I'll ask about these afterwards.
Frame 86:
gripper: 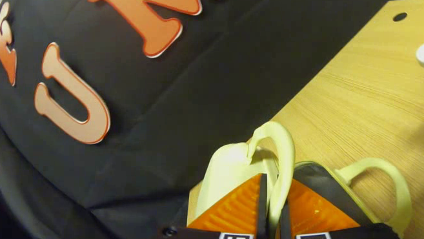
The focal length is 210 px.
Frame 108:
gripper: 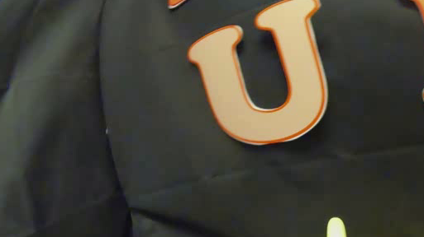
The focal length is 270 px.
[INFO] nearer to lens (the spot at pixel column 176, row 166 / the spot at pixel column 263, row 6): the spot at pixel column 263, row 6
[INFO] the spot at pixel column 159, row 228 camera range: 0.63 m
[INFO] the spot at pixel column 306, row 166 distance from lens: 0.47 m
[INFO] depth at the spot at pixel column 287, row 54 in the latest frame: 0.46 m
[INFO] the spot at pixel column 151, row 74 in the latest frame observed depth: 0.62 m
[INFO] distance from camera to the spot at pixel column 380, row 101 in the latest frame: 0.40 m
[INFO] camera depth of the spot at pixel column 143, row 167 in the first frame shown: 0.65 m
